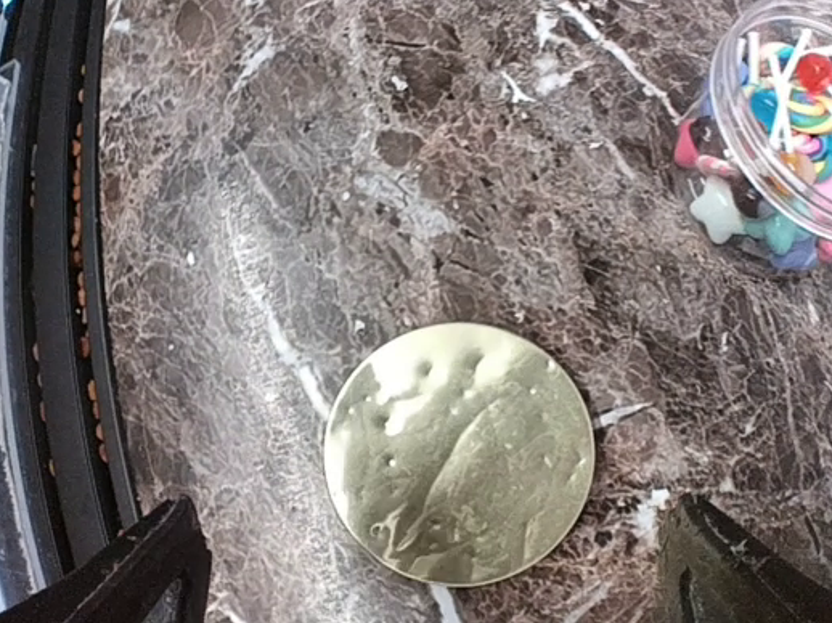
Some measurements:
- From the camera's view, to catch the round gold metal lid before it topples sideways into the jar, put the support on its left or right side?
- Right
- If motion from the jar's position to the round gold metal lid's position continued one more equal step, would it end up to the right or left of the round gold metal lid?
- Left
